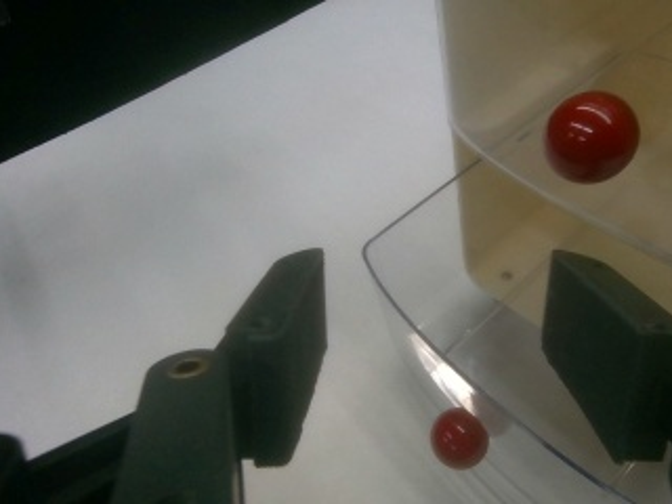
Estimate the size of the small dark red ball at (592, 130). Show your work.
Actual size: about 1.7 cm
Edge pixels: (592, 91), (592, 181)
Size in the image = 181 - 91 = 90 px
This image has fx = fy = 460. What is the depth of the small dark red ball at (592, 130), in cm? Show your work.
Depth = focal length * actual size / size in the image = 460 * 1.7 / 90 = 8.7 cm
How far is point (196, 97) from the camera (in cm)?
42.5
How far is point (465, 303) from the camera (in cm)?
23.2
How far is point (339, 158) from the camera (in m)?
0.328
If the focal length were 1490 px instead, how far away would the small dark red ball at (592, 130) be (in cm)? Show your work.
Depth = focal length * actual size / size in the image = 1490 * 1.7 / 90 = 28.1 cm
